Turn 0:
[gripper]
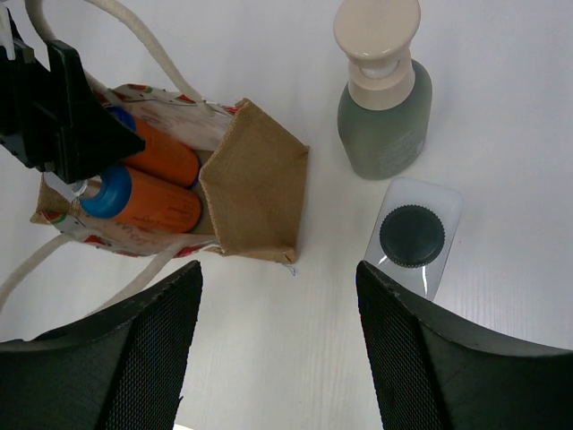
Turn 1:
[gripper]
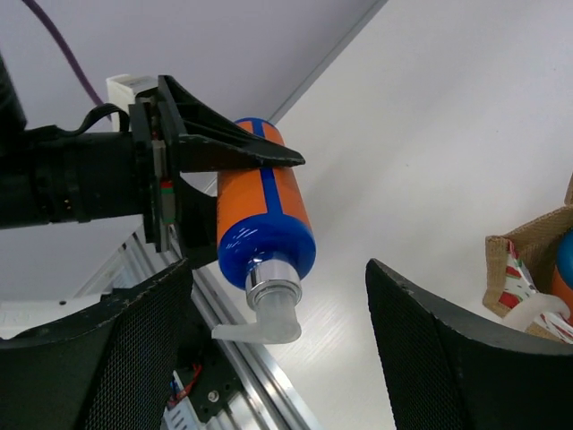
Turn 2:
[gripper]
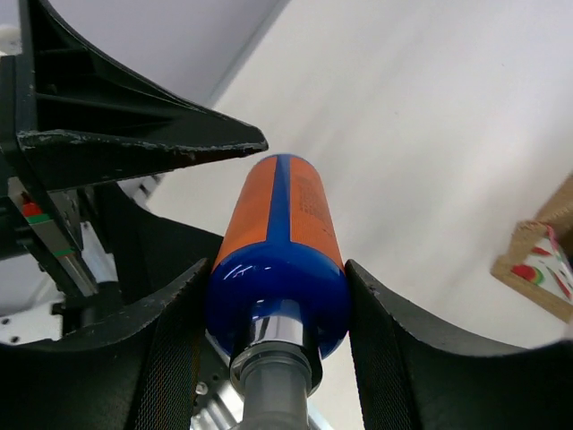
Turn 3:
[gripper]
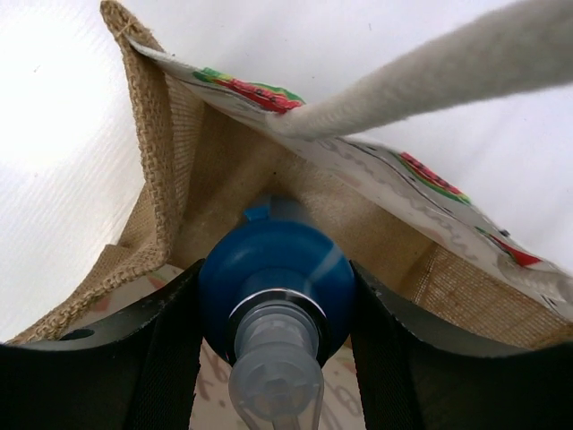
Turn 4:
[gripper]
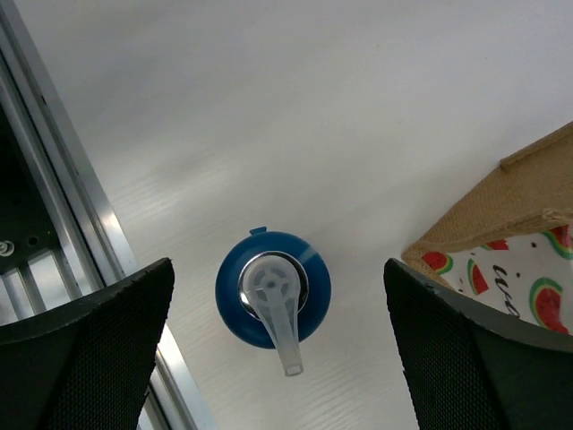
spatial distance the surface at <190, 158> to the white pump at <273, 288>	22.0 centimeters.
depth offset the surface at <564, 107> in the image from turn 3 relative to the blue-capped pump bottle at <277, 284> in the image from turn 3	17.4 centimeters.
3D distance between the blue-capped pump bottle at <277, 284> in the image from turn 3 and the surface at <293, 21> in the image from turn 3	20.3 centimeters.
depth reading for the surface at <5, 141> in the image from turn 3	22.3 centimeters.
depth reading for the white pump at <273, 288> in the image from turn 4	13.0 centimeters.
